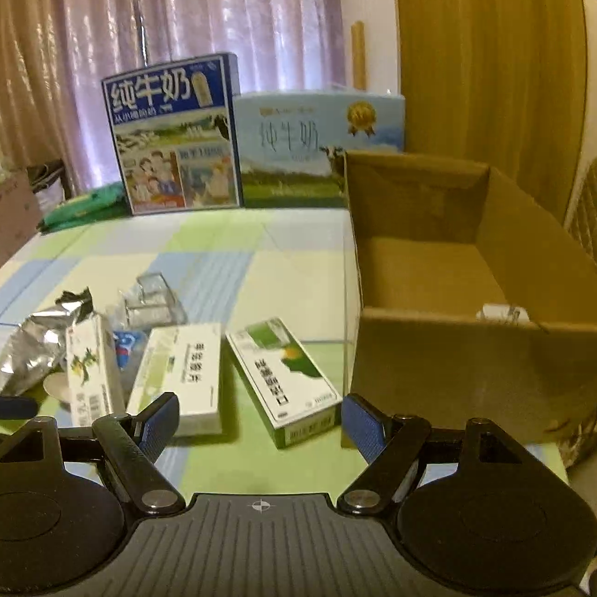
**Which side of the cardboard box near x=492, y=320 do I nudge, left or right, so it ends up closer to the middle of the image?**
right

**Compared with the right side of the image, does the left side show more or less of the cardboard box near x=492, y=320?**
less

